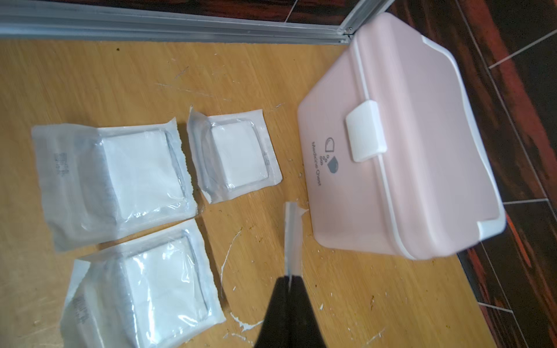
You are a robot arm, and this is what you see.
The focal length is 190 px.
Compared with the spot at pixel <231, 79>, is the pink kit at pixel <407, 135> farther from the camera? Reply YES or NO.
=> NO
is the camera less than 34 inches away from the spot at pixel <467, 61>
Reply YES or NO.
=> YES
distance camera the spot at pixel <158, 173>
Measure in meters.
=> Estimated at 0.196 meters.
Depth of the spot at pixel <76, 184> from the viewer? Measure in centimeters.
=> Depth: 16.6 centimeters.
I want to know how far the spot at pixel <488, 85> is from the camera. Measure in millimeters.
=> Maybe 340 millimeters.
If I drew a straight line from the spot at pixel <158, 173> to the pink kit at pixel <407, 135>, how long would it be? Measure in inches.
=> Best guess: 9.0 inches.
